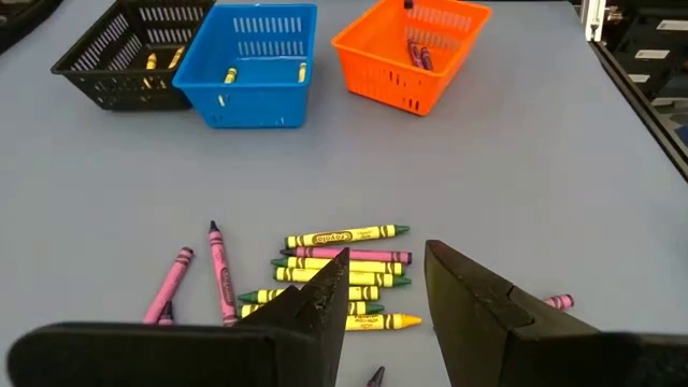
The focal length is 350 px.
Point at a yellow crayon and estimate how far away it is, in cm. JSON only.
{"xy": [390, 230], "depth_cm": 25.4}
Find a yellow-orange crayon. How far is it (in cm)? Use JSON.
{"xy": [388, 268], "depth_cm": 23.6}
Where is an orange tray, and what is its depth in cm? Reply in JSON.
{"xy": [443, 23], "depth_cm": 40.0}
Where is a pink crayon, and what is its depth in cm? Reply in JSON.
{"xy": [170, 284], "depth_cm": 22.7}
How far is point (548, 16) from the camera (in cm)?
47.2
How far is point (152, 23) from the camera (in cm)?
40.9
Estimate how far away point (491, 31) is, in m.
0.45
